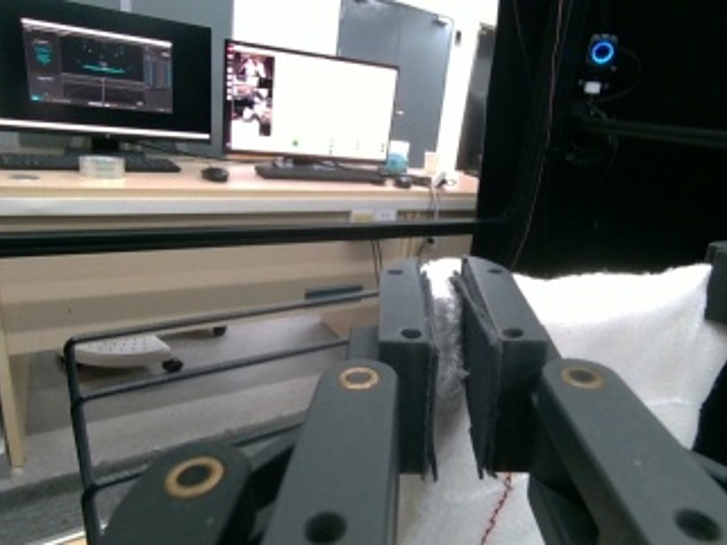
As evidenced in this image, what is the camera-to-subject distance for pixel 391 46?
180.10 inches

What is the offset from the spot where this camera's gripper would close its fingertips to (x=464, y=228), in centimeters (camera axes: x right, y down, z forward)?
(27.0, -13.3, 126.4)

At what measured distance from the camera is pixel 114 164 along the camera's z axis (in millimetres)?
1282

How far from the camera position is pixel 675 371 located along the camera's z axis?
0.528 feet

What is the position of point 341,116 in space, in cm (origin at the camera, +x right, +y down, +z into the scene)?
(-7.4, -55.2, 175.5)

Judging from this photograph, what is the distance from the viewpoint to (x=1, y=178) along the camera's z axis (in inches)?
45.72

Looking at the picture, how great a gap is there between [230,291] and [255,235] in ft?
1.430

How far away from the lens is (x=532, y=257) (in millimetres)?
1502

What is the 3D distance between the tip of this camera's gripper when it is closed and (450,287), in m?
0.011

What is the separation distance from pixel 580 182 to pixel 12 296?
1524 millimetres

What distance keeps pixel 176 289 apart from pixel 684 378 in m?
1.373

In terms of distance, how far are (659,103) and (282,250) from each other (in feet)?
3.660

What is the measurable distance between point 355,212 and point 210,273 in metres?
0.468

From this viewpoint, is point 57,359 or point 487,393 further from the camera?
point 57,359

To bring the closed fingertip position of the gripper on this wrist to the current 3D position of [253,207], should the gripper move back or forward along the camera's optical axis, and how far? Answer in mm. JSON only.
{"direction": "forward", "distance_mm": 1255}

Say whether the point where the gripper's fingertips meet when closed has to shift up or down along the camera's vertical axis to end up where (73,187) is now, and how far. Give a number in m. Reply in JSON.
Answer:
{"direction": "up", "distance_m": 0.205}

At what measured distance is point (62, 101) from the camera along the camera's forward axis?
1427 millimetres

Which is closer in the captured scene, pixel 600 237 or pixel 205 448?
pixel 205 448

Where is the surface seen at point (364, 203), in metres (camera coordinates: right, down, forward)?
(0.006, -0.217, 1.549)

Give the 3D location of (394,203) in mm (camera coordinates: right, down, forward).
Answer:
(102, -225, 1600)

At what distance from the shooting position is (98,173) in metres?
1.268

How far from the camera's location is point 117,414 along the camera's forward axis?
5.098ft

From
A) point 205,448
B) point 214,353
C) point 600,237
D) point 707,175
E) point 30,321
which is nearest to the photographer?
point 205,448

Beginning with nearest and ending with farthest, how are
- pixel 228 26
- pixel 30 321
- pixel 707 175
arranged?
pixel 707 175
pixel 30 321
pixel 228 26

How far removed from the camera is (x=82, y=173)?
4.159ft

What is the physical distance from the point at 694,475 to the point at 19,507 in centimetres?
154.6
